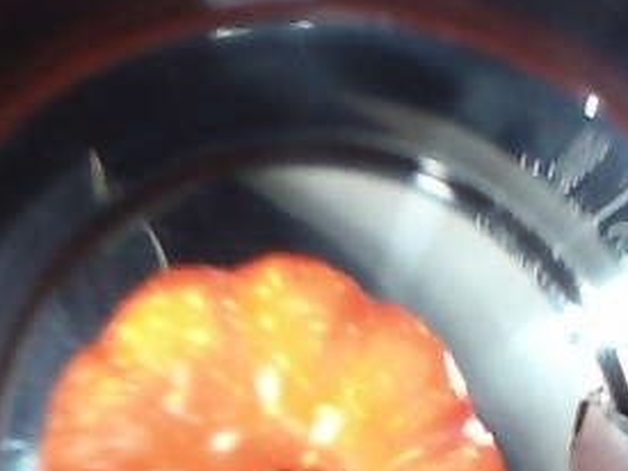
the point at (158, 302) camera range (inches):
6.1
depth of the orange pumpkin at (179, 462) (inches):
5.6
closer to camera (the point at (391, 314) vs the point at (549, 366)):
point at (391, 314)
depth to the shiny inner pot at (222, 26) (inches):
8.3
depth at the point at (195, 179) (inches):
8.9
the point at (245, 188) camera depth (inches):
8.9
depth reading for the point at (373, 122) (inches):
8.8
